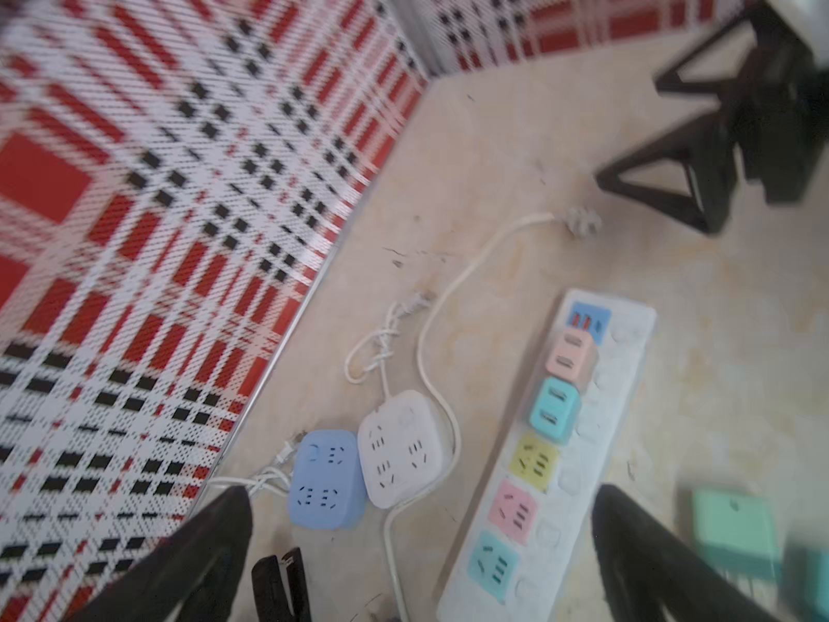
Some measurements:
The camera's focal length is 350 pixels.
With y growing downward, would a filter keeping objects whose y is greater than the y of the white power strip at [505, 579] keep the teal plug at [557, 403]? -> no
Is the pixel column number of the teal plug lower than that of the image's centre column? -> no
